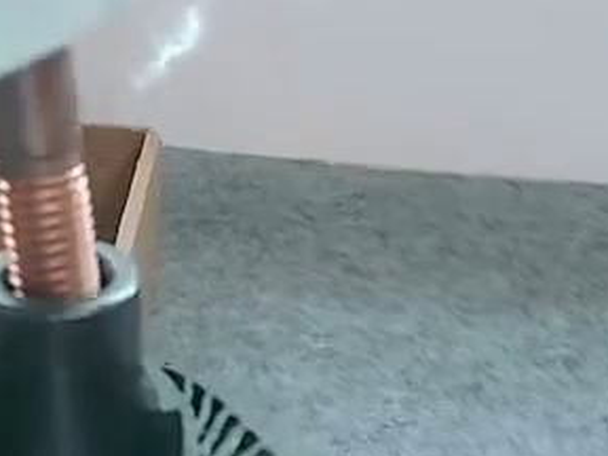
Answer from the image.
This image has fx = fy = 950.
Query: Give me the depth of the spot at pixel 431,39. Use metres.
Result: It's about 0.446 m away.
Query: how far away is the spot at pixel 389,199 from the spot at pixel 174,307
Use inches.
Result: ~5.1 in
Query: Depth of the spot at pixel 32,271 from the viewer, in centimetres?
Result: 10.0 cm, roughly.
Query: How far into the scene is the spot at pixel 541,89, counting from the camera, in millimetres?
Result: It's about 458 mm away.
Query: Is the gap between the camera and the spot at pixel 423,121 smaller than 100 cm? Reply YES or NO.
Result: YES
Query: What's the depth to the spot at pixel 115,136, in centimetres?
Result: The depth is 35.9 cm.
